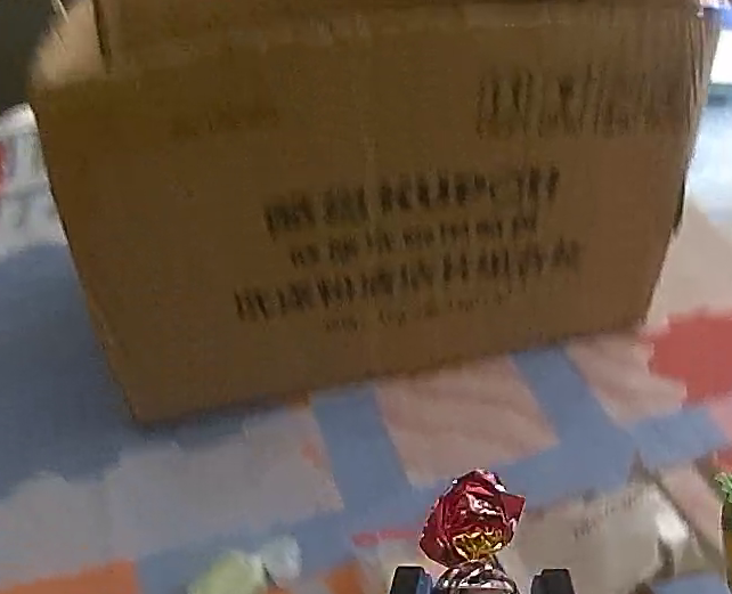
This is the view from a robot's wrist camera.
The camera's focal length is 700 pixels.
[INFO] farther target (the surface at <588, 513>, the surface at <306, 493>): surface at <306, 493>
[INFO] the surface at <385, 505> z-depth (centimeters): 24.3
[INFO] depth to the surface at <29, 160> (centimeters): 50.6
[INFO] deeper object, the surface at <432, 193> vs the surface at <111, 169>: surface at <432, 193>
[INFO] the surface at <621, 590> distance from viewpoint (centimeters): 18.7
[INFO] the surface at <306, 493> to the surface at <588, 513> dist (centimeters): 10.3
